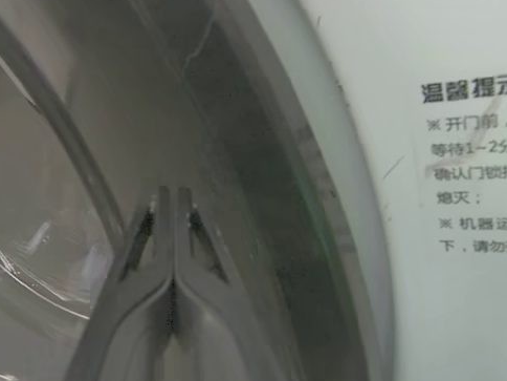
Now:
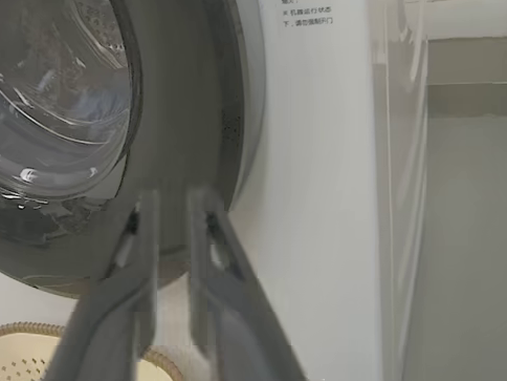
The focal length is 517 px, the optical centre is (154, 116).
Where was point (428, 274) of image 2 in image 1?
out of view
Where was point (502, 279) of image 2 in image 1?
out of view
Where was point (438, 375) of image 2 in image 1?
out of view
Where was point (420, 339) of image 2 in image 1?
out of view
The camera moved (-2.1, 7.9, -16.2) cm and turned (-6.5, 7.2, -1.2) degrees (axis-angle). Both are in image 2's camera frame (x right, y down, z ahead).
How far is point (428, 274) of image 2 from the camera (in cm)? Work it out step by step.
In image 1: out of view, so can't triangulate
Depth by eye ≈ 62.5 cm
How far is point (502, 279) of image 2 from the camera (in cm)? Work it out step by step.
In image 1: out of view, so can't triangulate
Depth by eye ≈ 59.7 cm
